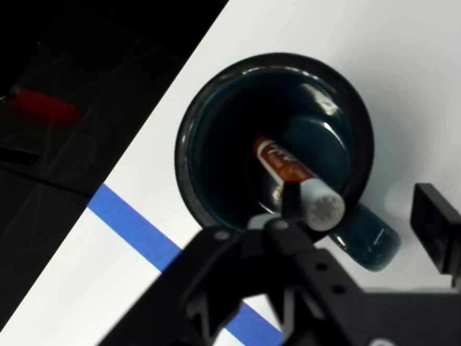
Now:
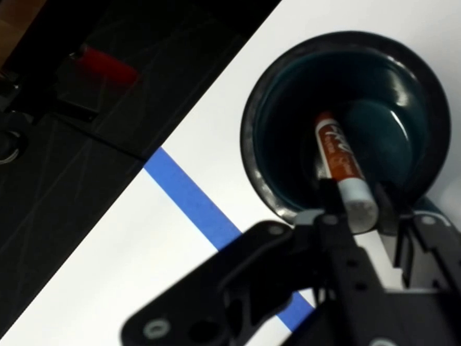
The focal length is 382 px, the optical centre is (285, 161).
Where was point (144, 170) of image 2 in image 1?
[88, 209]
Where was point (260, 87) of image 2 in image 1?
[190, 115]
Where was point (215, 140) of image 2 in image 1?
[159, 170]
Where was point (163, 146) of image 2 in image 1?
[105, 182]
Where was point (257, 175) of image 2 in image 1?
[196, 203]
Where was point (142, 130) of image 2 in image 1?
[95, 167]
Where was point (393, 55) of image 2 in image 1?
[312, 72]
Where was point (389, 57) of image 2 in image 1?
[309, 74]
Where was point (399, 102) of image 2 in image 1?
[329, 114]
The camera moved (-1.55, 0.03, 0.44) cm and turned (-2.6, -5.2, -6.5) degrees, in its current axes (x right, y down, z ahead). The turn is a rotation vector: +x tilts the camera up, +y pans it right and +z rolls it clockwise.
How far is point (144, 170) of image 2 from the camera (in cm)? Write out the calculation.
Same point in image 1: (88, 209)
Lens distortion: small
Corrected for the turn = (88, 209) rotated by (2.6, 5.2, 6.5) degrees = (128, 170)
Shift in x = 128 - 144 = -16 px
Pixels from centre = 128 - 285 = -157 px
Depth = (focal length * move right - pixels from centre * move ahead) / shift = (382 * (-1.55) - (-157) * 0.44) / (-16) = (-592.1 - (-69.08)) / (-16) = -523.02 / (-16) = 32.7 cm
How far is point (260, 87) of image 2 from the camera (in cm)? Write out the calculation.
Same point in image 1: (190, 115)
Lens distortion: small
Corrected for the turn = (190, 115) rotated by (2.6, 5.2, 6.5) degrees = (232, 90)
Shift in x = 232 - 260 = -28 px
Pixels from centre = 232 - 285 = -53 px
Depth = (focal length * move right - pixels from centre * move ahead) / shift = (382 * (-1.55) - (-53) * 0.44) / (-28) = (-592.1 - (-23.32)) / (-28) = -568.78 / (-28) = 20.3 cm
